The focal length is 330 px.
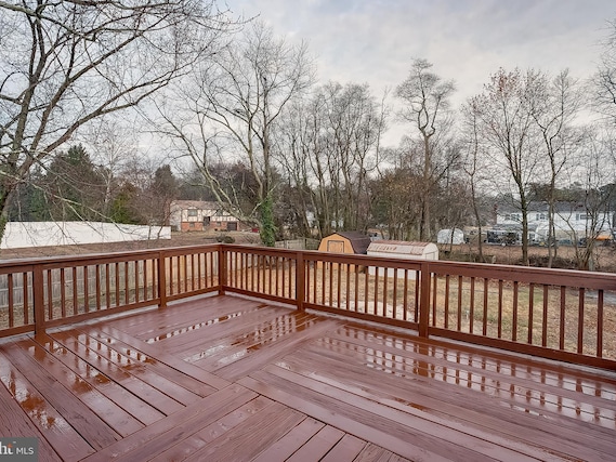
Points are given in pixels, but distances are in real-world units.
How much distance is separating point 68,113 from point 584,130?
14.7m

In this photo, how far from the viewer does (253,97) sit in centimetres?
1286

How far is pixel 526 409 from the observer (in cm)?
203

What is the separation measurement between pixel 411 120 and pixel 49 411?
16.2m

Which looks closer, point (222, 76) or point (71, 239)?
point (71, 239)

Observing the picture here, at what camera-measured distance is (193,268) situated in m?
4.92

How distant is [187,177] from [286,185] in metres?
6.10

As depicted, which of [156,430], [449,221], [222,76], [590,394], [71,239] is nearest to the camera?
[156,430]

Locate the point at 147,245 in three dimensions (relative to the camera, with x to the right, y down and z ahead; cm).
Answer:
(-593, 52, 1228)

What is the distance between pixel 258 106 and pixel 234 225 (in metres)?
6.84

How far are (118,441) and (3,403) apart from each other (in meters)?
0.98

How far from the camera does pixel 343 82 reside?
15933mm

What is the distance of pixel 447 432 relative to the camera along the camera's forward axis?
1801 millimetres

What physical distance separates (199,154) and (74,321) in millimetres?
10448

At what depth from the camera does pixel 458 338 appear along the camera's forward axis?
3154 mm

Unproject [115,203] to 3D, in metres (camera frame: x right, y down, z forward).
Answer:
(-5.18, -0.73, 8.91)

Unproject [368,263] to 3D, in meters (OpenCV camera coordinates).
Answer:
(0.68, 0.36, 3.66)

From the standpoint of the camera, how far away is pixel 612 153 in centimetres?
1066

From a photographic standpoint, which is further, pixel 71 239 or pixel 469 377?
pixel 71 239

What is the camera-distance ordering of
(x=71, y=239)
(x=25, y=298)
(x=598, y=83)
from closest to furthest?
(x=25, y=298)
(x=71, y=239)
(x=598, y=83)

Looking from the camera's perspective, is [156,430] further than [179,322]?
No

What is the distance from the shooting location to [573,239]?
501 inches

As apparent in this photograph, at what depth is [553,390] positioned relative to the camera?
89.3 inches
